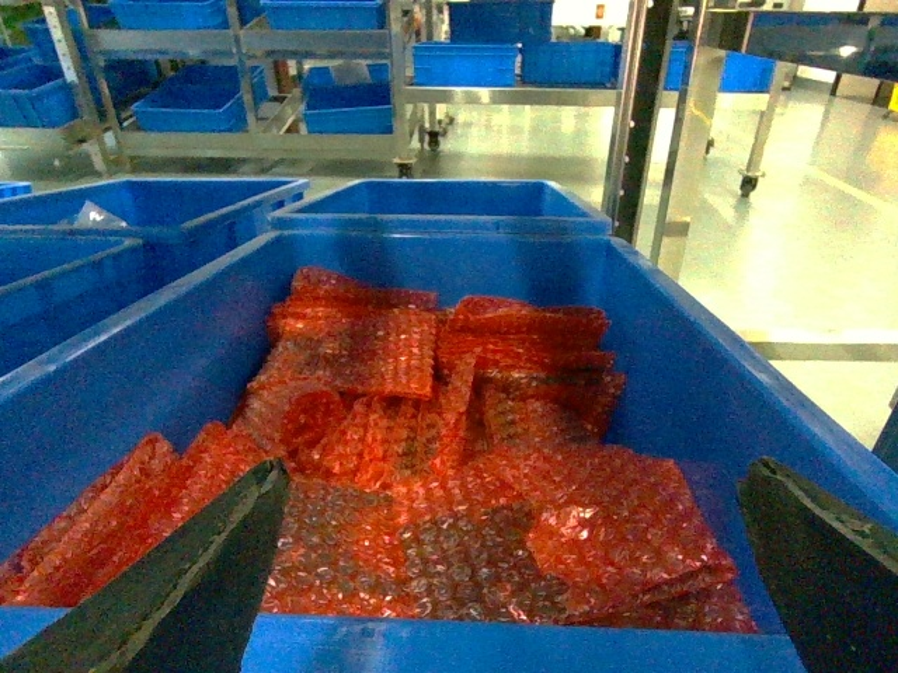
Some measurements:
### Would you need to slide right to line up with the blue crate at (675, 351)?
Yes

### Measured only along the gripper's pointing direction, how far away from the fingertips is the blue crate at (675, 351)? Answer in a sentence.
In the gripper's forward direction, the gap from the tips to the blue crate at (675, 351) measures 22.9 cm.

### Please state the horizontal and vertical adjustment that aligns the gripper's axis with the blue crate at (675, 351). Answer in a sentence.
To line the gripper up with the blue crate at (675, 351) in its own frame, it should move 12.4 cm right and 10.8 cm down.

